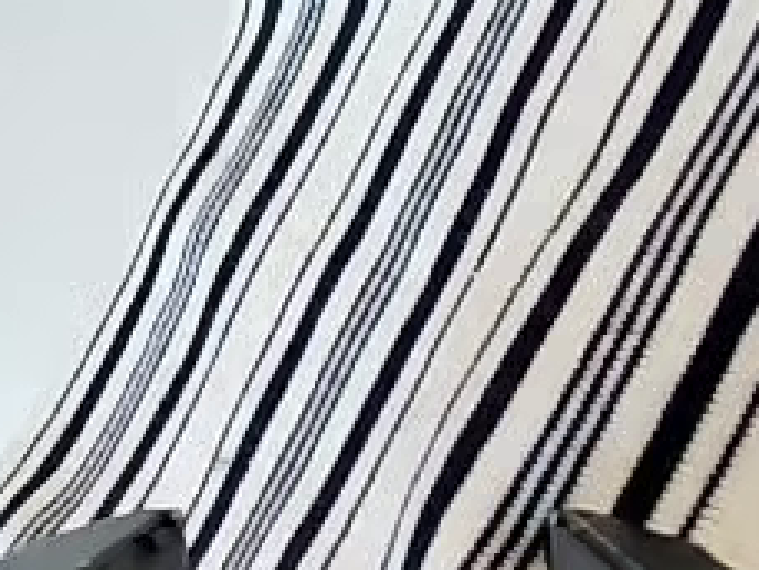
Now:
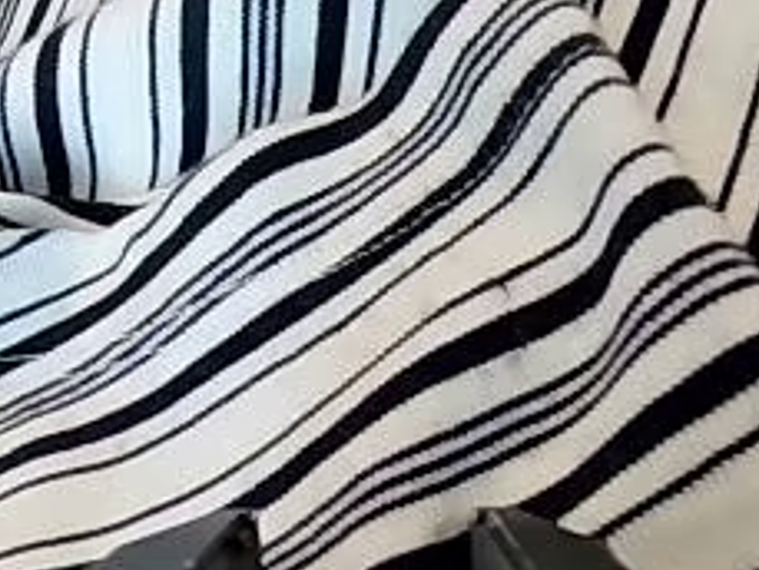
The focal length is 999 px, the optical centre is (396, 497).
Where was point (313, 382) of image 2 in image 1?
moved
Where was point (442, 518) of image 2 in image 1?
moved
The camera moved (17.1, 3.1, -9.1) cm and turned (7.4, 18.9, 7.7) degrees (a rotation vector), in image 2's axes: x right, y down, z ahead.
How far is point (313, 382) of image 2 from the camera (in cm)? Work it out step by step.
Same point in image 1: it moved, so can't triangulate
Depth by eye ≈ 11.8 cm
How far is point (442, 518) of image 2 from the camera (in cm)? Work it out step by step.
Same point in image 1: it moved, so can't triangulate
Depth by eye ≈ 10.6 cm
